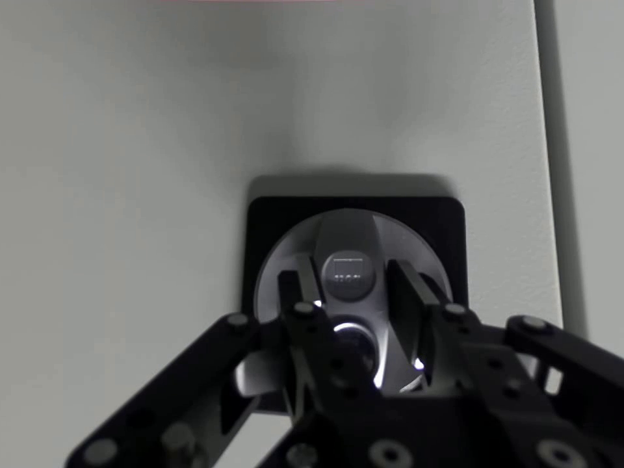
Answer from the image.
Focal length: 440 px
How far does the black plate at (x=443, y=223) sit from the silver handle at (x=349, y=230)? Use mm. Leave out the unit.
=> 39
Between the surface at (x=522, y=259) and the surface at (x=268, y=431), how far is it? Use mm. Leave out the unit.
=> 121
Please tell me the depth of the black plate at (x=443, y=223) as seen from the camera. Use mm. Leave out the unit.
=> 187
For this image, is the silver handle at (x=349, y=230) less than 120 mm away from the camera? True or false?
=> false
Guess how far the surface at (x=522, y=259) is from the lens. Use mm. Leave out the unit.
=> 186
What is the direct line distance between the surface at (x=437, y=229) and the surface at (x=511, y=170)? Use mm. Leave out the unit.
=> 40
